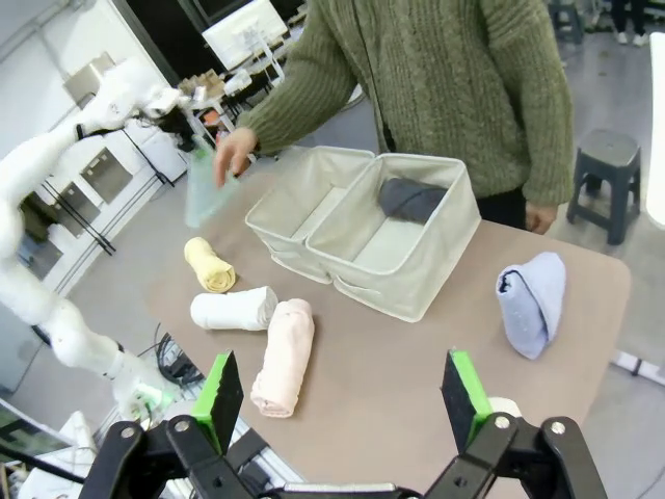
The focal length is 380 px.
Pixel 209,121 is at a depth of 3319 mm.
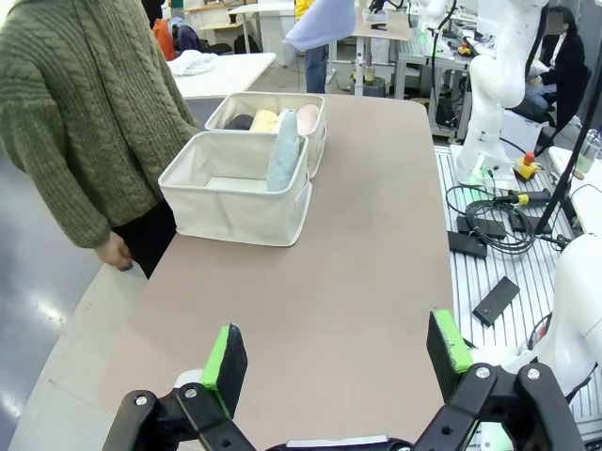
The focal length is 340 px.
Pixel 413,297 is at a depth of 597 mm.
